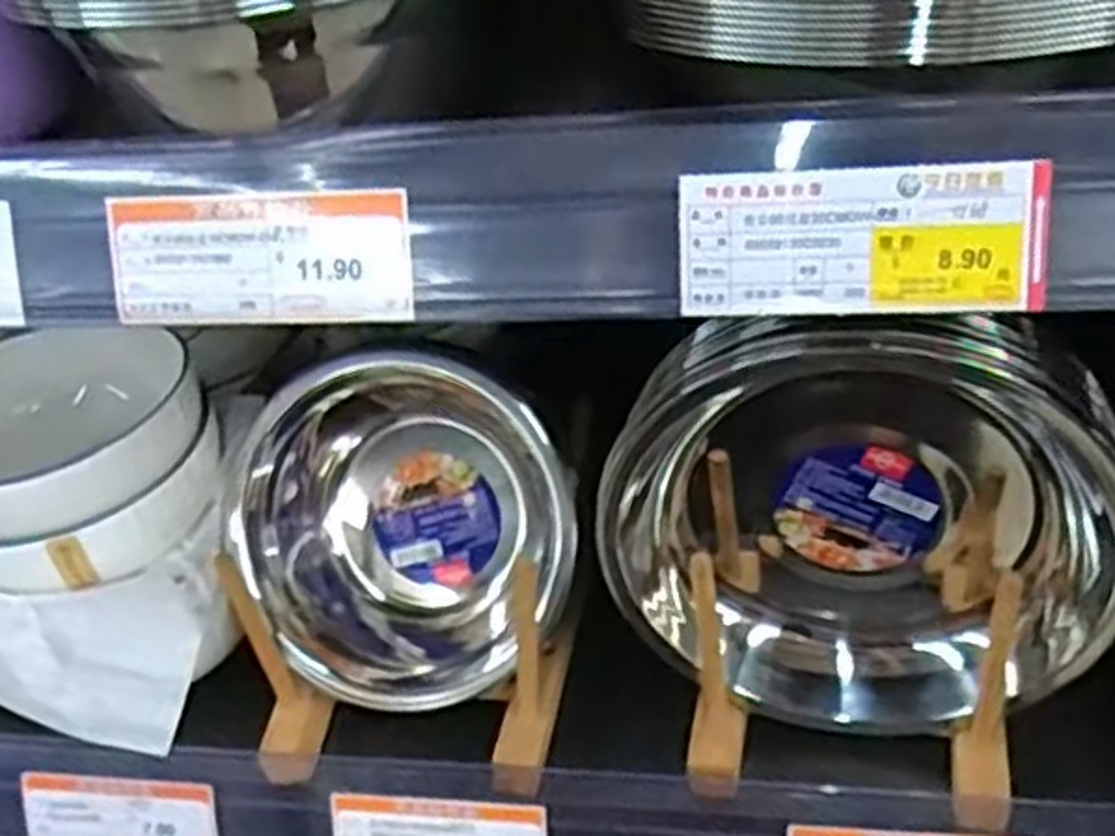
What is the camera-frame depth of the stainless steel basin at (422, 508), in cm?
52.0
